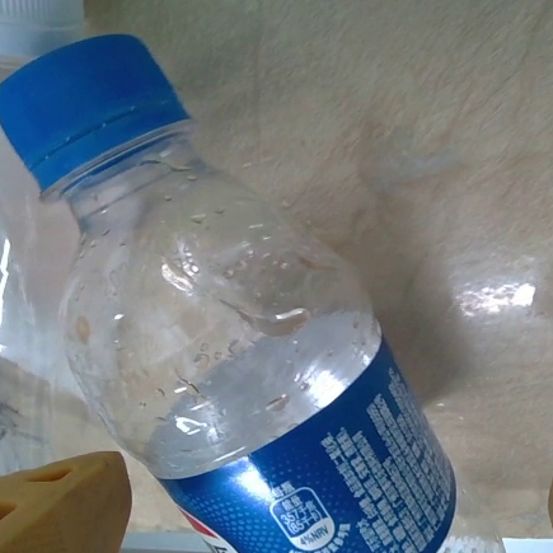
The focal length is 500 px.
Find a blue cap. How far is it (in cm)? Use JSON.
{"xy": [94, 94], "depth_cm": 7.7}
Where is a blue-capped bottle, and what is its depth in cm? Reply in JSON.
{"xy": [230, 356], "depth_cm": 8.1}
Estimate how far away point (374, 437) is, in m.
0.09
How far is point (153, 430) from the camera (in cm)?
8.3
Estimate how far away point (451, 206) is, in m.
0.11
